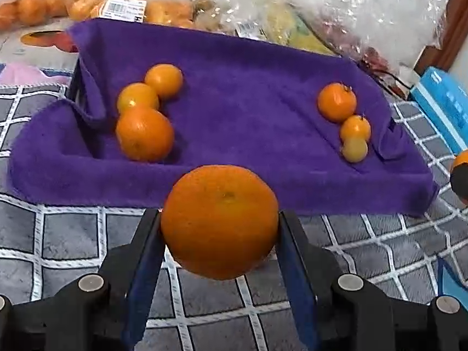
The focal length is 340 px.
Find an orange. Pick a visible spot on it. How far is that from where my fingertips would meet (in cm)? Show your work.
Where the fingertips would meet: at (218, 221), depth: about 13.1 cm
Orange: at (220, 221), depth: about 10.1 cm
Forward = object depth - fingertip depth = 10.1 - 13.1 = -3.0 cm
Right of the fingertips: about 0.1 cm
Down from the fingertips: about -0.8 cm
Total distance = sqrt(forward^2 + right^2 + down^2) = sqrt((-3.0)^2 + 0.1^2 + (-0.8)^2) = 3.1 cm
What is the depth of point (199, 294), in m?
0.184
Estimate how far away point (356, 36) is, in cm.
42.0
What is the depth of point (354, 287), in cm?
7.3
